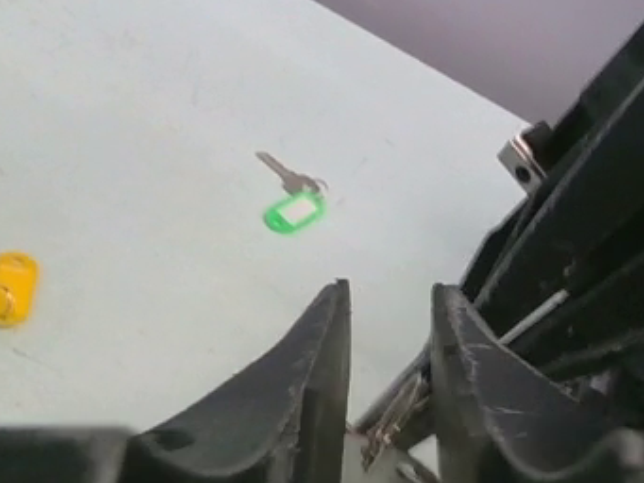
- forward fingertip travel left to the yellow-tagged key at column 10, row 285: 118 millimeters
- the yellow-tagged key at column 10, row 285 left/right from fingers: left 188 millimeters
